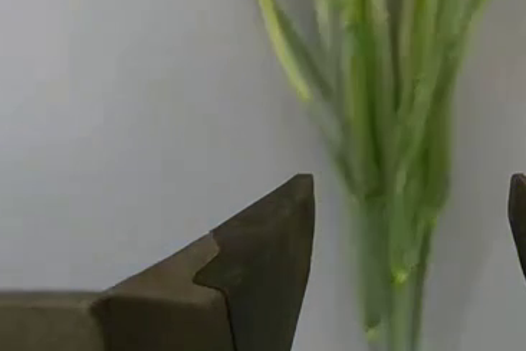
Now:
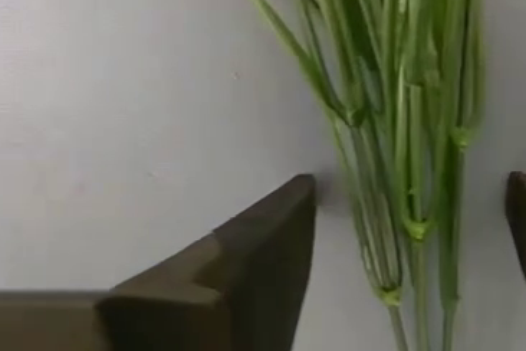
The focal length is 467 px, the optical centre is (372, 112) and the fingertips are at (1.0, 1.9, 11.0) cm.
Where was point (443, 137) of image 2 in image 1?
[421, 220]
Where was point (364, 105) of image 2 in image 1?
[372, 190]
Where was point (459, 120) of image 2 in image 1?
[432, 202]
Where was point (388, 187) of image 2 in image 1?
[386, 245]
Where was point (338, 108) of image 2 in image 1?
[355, 189]
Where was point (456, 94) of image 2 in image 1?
[433, 186]
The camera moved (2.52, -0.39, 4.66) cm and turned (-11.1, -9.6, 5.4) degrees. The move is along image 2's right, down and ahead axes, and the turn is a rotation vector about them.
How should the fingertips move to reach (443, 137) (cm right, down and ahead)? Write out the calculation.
Match in image 1: (421, 220)
Lens distortion: small
With the camera's turn undone = (421, 220) rotated by (11.1, 9.6, -5.4) degrees = (506, 121)
Disparity in x = 506 - 443 = 63 px
Pixels from centre = 506 - 372 = 134 px
Depth = (focal length * move right - pixels from centre * move ahead) / disparity = (467 * 2.52 - 134 * 4.66) / 63 = (1176.84 - 624.44) / 63 = 552.4 / 63 = 8.8 cm
Right of the camera = (x - centre x) * depth / focal length = (443 - 372) * 8.8 / 467 = 1.3 cm
Down from the camera = (y - centre y) * depth / focal length = (137 - 112) * 8.8 / 467 = 0.5 cm
From the fingertips = (right, down, depth) - fingertips = (1.3, 0.5, 8.8) - (1.0, 1.9, 11.0) = (0.3, -1.4, -2.2) cm
Between the fingers? no
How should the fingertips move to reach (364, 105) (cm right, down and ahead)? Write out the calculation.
Match in image 1: (372, 190)
Lens distortion: small
With the camera's turn undone = (372, 190) rotated by (11.1, 9.6, -5.4) degrees = (454, 95)
Disparity in x = 454 - 364 = 90 px
Pixels from centre = 454 - 372 = 82 px
Depth = (focal length * move right - pixels from centre * move ahead) / disparity = (467 * 2.52 - 82 * 4.66) / 90 = (1176.84 - 382.12) / 90 = 794.72 / 90 = 8.8 cm
Right of the camera = (x - centre x) * depth / focal length = (364 - 372) * 8.8 / 467 = -0.2 cm
Down from the camera = (y - centre y) * depth / focal length = (105 - 112) * 8.8 / 467 = -0.1 cm
From the fingertips = (right, down, depth) - fingertips = (-0.2, -0.1, 8.8) - (1.0, 1.9, 11.0) = (-1.2, -2.0, -2.2) cm
Between the fingers? no
